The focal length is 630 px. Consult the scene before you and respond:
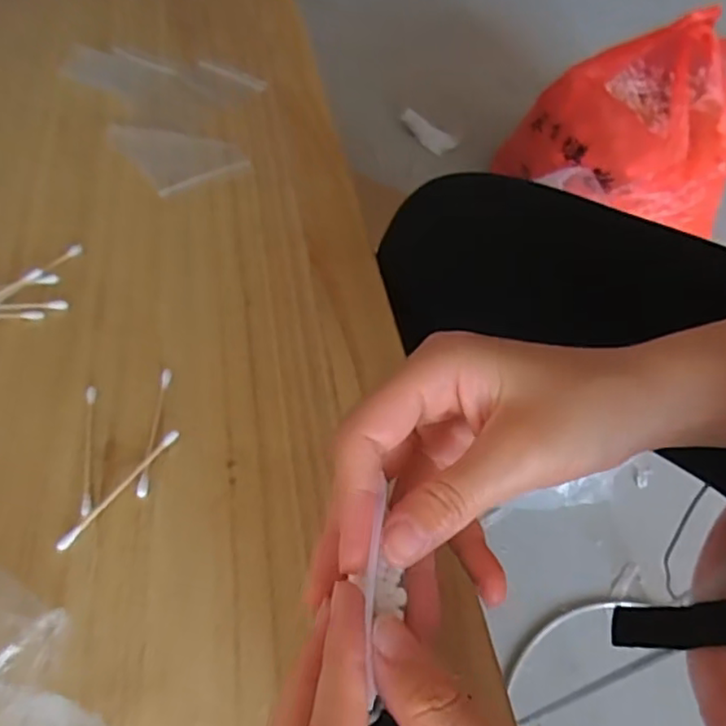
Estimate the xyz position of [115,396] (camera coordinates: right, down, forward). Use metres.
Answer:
(-0.127, 0.017, 0.323)

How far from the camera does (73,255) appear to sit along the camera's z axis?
0.379 metres

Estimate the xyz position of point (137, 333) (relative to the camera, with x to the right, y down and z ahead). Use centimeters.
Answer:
(-12.5, -1.6, 34.7)

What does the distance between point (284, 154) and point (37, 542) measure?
30.3 cm

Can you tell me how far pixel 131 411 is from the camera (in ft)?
1.041

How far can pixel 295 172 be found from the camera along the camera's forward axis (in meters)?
0.439

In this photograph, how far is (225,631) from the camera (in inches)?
10.16

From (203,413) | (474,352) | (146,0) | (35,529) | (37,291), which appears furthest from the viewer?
(146,0)

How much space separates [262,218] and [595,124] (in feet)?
2.495

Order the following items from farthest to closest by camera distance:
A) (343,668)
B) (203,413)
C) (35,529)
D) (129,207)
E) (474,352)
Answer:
(129,207)
(203,413)
(35,529)
(474,352)
(343,668)

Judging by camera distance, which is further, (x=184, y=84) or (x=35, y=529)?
(x=184, y=84)

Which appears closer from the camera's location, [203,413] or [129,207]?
[203,413]

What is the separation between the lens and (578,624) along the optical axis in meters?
0.730

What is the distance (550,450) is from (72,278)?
0.296 meters

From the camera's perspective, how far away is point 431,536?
0.204 meters

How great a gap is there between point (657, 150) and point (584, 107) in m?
0.130

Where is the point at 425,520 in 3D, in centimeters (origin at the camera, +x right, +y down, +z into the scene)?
(2.0, 5.1, 20.4)

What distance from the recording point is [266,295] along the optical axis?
0.371 m

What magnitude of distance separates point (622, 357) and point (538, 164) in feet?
2.970

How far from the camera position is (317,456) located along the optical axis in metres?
0.310

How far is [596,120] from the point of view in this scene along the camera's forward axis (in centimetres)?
97.4

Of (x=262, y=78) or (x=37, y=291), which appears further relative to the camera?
(x=262, y=78)

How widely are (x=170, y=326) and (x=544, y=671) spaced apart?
1.991 ft
